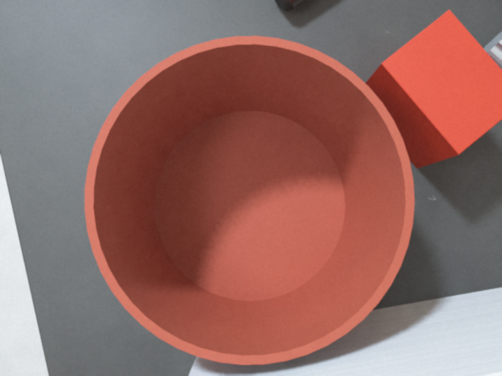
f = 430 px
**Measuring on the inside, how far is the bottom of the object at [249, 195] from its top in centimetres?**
10 centimeters

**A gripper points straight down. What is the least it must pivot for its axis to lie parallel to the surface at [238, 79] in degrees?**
5 deg

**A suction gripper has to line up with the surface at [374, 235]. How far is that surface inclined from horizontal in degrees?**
85 deg

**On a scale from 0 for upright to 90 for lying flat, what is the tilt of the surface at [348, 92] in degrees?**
2 deg

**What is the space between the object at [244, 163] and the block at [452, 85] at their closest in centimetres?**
3 centimeters

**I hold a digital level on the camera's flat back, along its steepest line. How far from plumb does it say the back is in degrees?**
85 deg

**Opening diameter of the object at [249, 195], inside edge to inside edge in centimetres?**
15 centimeters

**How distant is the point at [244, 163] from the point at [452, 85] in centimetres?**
14 centimeters

